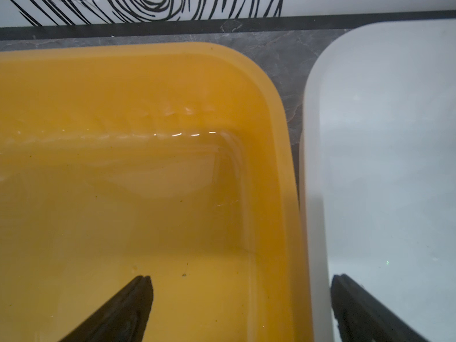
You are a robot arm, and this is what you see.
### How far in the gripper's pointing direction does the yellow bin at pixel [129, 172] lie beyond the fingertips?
85 millimetres

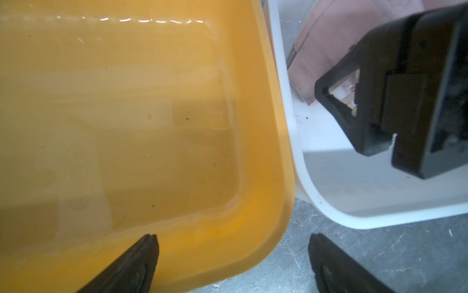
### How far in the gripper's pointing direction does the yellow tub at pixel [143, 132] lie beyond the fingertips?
92 millimetres

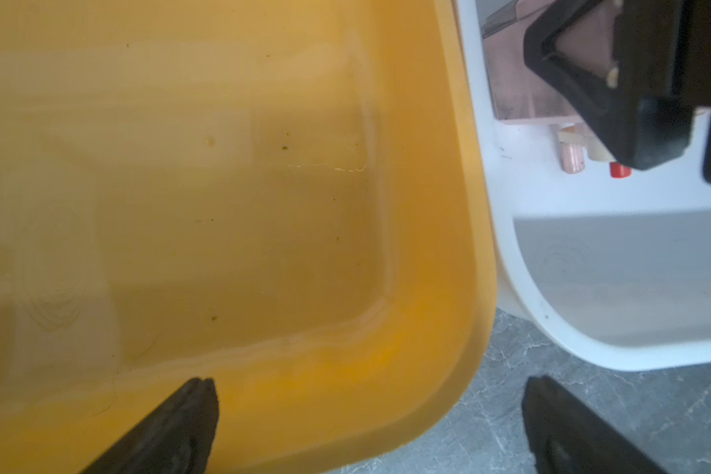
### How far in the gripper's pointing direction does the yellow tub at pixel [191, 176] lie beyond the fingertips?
95 millimetres

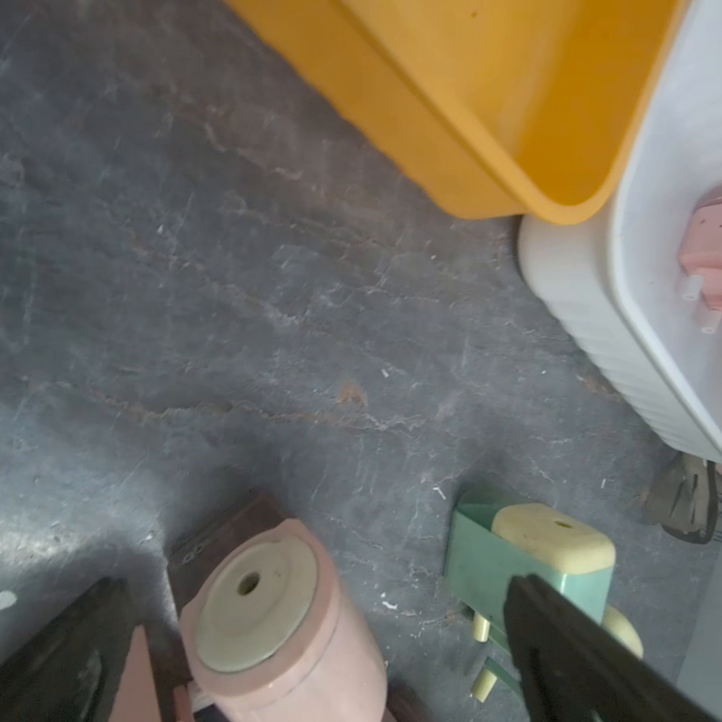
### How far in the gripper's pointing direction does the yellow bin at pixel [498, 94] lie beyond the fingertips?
227 millimetres

